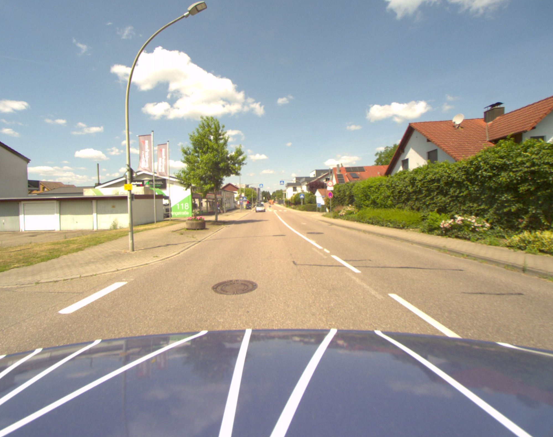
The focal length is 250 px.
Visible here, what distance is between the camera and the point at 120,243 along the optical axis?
1043 cm

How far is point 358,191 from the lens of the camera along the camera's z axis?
20115mm

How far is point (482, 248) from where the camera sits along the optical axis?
889 cm

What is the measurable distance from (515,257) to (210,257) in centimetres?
858

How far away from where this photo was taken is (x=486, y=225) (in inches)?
373

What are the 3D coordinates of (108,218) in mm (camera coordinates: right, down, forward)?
(-11985, 17, 16567)

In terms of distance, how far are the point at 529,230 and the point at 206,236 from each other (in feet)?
39.7

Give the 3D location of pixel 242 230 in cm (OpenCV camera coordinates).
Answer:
(-220, 74, 1529)

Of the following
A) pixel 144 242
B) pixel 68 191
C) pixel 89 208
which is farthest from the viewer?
pixel 68 191

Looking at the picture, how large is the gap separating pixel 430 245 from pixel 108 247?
12099 millimetres

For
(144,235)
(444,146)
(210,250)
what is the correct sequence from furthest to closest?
(444,146), (144,235), (210,250)

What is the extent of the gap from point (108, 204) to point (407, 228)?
18.6 m

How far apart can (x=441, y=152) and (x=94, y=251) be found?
22.3 metres

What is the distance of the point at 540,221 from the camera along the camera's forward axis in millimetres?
7948

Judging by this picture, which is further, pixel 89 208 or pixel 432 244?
pixel 89 208

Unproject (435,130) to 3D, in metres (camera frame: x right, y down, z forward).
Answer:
(12.20, -6.92, 20.80)

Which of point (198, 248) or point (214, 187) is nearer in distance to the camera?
point (198, 248)

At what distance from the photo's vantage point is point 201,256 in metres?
8.26

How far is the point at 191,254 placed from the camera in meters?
8.53

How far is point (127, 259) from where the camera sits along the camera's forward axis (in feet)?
24.5

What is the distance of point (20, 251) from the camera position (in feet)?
28.1

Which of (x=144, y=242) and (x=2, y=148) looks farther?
(x=2, y=148)

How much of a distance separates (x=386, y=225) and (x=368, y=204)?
4419 mm
